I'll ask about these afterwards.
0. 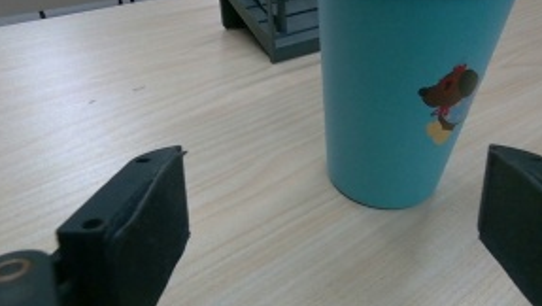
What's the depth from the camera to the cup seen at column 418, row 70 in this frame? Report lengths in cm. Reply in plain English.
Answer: The estimated depth of the cup seen at column 418, row 70 from the camera is 15 centimeters.
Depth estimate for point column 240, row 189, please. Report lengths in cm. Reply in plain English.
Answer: The camera's distance to point column 240, row 189 comes out to 22 centimeters.
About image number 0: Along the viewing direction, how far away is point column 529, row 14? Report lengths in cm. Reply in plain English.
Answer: The camera is separated from point column 529, row 14 by 43 centimeters.
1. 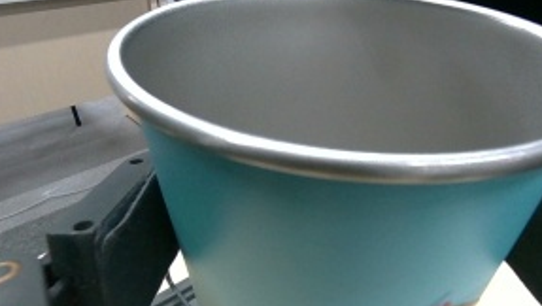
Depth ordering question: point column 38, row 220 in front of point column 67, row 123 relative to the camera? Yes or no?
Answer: yes
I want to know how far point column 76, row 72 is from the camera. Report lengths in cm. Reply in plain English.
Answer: Along the camera's viewing axis, point column 76, row 72 is 143 centimeters out.
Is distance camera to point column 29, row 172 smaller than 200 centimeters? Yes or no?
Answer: yes
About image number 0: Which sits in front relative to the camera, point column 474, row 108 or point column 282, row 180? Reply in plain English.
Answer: Looking at point column 474, row 108 and point column 282, row 180, the camera sits closer to point column 282, row 180.
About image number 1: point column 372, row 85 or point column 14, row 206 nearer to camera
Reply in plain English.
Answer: Comparing how far point column 372, row 85 and point column 14, row 206 are from the camera, the nearer is point column 372, row 85.
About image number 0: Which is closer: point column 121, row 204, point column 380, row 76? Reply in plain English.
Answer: Of point column 380, row 76 and point column 121, row 204, the one nearer the lens is point column 121, row 204.
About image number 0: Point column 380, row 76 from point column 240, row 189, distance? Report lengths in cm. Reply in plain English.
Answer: Measured in 3D, the distance from point column 380, row 76 to point column 240, row 189 is 10 centimeters.
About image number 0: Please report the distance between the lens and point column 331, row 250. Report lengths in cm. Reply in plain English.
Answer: The photo places point column 331, row 250 at a depth of 18 centimeters.
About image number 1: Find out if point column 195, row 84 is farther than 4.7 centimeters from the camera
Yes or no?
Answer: yes
